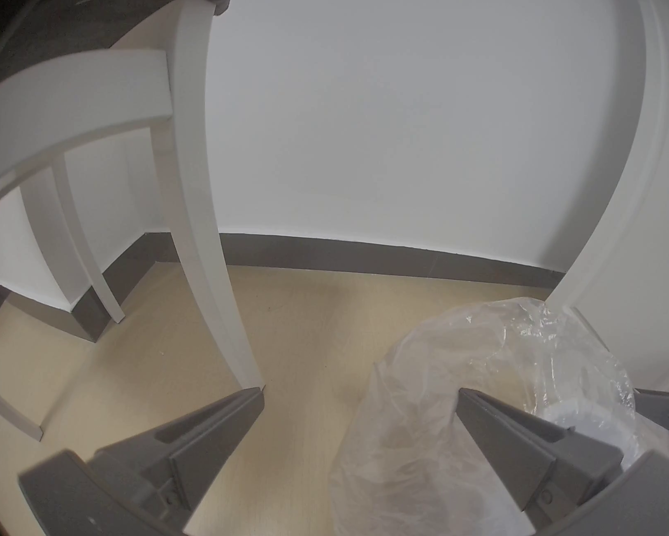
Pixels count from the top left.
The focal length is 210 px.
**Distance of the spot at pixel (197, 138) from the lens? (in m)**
It's roughly 0.105m from the lens.

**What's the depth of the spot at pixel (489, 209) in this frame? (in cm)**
About 46.6cm from the camera.

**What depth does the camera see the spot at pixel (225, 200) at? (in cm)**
45.6cm, roughly.

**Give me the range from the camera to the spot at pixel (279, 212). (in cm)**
Roughly 48.2cm.

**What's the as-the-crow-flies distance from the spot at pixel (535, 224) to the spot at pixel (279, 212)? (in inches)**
Roughly 28.9in in a straight line.

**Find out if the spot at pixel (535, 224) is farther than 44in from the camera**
no

